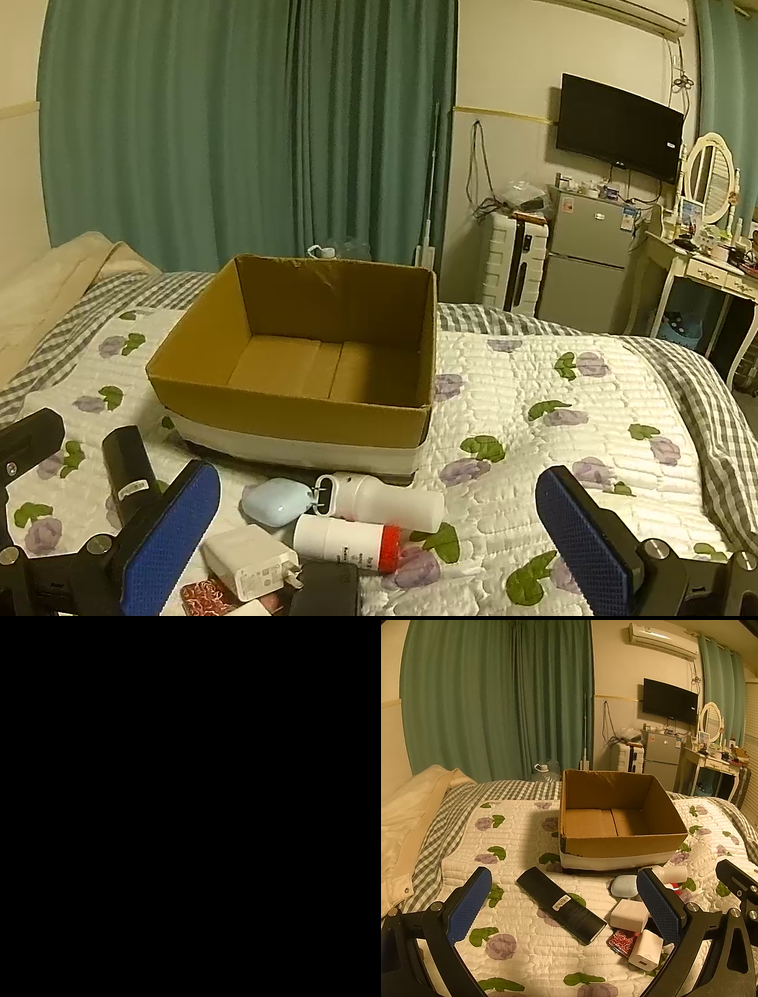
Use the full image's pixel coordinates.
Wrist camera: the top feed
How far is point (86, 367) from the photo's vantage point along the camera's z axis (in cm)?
37.8

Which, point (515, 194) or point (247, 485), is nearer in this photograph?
point (247, 485)

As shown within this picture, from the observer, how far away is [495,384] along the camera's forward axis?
398 mm

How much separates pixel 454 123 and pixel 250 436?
2.013 meters

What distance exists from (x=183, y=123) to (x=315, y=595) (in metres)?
1.546

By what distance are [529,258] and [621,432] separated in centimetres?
142.2

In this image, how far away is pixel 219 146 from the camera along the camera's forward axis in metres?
1.459

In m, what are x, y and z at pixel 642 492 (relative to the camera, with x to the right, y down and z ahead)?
(0.235, 0.154, 0.246)

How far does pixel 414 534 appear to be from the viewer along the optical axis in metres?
0.242

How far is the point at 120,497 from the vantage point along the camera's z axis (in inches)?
8.35

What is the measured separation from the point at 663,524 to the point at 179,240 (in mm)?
1581

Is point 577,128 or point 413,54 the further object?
point 413,54

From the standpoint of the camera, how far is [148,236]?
119.4cm

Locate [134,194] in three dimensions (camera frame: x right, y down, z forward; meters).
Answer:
(-0.845, -0.427, 1.088)

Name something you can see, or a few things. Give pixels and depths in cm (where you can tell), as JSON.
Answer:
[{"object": "black charger", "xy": [327, 610], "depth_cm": 17.0}, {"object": "light blue case", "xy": [274, 502], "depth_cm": 24.8}, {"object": "red patterned packet", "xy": [205, 599], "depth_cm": 17.5}, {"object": "fridge", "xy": [589, 268], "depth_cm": 156.6}, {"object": "dressing table", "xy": [707, 268]}]

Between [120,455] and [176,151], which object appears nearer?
[120,455]

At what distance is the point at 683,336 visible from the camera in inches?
57.22

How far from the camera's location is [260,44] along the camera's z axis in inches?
60.52
